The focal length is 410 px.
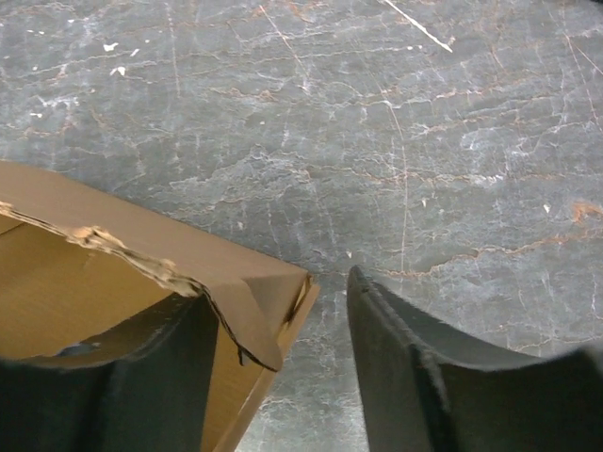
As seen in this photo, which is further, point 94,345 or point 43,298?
point 43,298

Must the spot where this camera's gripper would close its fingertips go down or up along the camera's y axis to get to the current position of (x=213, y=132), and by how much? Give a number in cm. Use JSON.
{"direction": "up", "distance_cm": 8.3}

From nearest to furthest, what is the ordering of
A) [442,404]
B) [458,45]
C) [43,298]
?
[442,404], [43,298], [458,45]

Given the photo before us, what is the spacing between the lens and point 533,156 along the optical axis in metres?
0.259

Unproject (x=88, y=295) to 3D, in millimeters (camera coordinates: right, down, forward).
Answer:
(-116, 38, 216)

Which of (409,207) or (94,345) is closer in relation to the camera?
(94,345)

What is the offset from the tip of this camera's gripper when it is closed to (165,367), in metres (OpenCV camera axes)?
(-0.020, 0.011, -0.071)

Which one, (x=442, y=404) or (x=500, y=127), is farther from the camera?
(x=500, y=127)

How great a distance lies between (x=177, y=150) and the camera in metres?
0.285

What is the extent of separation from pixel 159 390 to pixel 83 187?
0.210 metres

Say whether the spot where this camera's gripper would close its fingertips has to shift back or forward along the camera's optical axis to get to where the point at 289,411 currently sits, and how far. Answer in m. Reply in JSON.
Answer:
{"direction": "forward", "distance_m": 0.090}

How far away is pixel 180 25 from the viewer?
1.012 ft

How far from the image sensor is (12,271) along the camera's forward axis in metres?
0.221

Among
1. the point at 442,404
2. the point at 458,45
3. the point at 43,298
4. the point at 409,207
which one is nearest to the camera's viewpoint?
the point at 442,404

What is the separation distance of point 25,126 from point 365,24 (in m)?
0.266

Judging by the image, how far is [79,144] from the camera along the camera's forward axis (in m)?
0.294

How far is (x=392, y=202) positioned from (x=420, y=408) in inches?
8.01

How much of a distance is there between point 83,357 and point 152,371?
0.012 m

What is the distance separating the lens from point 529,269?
24.4 centimetres

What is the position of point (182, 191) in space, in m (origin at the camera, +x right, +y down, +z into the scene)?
(-0.082, -0.024, 0.277)

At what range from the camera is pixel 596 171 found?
25.3 centimetres

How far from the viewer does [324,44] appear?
29.2 cm

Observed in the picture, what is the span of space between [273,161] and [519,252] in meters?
0.163

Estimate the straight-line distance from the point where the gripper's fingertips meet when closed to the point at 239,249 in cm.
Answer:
9.0

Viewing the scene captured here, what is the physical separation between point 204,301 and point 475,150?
21.5 centimetres

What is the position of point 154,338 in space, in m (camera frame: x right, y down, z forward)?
(-0.029, 0.022, 0.080)

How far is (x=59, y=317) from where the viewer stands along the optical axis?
0.204 m
